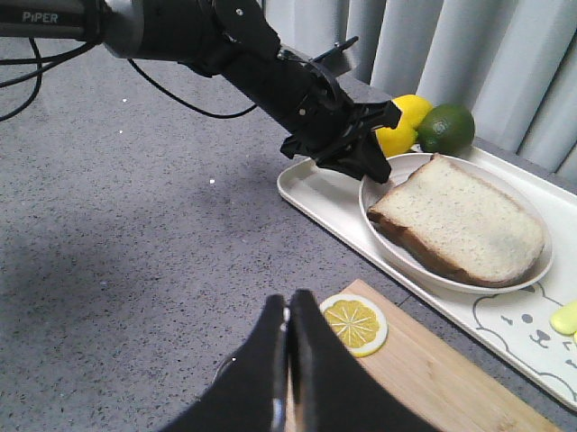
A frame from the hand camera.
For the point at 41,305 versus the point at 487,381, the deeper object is the point at 41,305.
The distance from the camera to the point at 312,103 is 408 mm.
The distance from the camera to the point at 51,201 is 487 mm.
